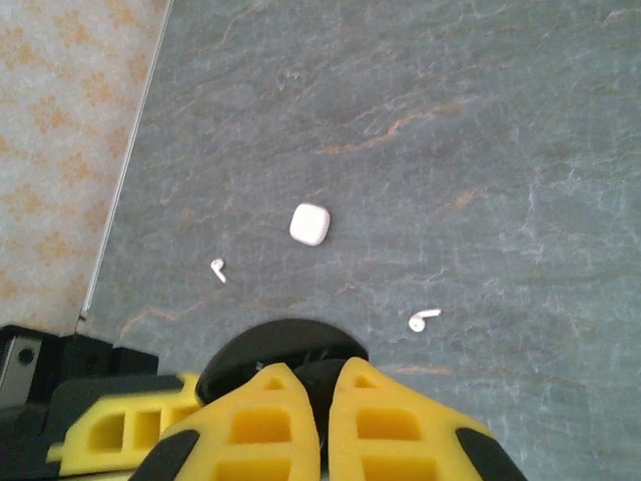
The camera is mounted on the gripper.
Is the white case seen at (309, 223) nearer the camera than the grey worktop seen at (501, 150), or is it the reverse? the grey worktop
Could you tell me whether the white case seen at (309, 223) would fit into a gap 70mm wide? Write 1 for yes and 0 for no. 1
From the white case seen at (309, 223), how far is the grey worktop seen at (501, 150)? 212mm
